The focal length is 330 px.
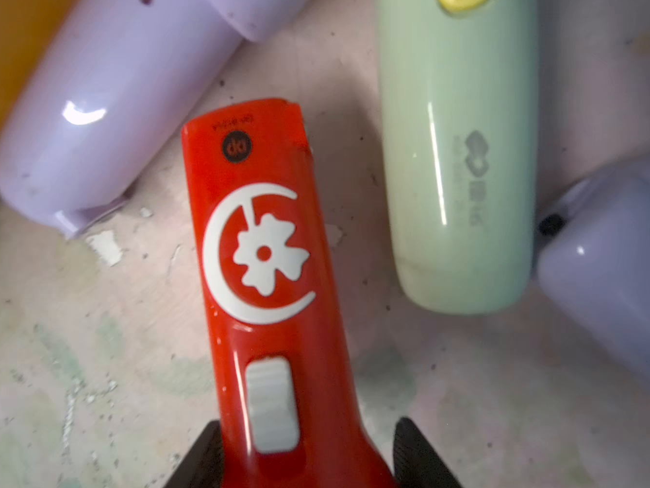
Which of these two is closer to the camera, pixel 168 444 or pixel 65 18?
pixel 65 18

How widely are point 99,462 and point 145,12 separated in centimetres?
19.3

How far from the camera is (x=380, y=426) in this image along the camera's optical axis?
0.453 feet

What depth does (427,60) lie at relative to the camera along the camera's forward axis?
74mm

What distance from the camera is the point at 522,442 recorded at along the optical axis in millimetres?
133

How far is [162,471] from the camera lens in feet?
0.513

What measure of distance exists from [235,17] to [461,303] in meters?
0.089

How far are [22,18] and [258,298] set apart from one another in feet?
0.277

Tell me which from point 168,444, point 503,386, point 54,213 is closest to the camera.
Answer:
point 54,213

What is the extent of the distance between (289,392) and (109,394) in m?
0.135

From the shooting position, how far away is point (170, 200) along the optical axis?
12.7 cm

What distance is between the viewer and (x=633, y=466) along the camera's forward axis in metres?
0.131

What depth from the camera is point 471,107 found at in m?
0.074

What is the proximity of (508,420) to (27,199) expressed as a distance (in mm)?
184

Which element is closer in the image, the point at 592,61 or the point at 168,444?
the point at 592,61

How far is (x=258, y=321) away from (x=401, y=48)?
66mm

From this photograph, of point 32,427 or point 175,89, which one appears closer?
point 175,89

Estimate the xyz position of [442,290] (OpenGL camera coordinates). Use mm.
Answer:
(31, -11, -89)

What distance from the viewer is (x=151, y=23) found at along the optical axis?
0.077m

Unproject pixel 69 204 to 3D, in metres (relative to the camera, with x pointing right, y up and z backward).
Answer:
(-0.083, 0.012, -0.100)

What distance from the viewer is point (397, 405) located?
0.135 metres

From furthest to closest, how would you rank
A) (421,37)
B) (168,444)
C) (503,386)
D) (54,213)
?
(168,444), (503,386), (54,213), (421,37)

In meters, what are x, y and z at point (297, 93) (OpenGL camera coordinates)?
(-0.010, 0.048, -0.113)
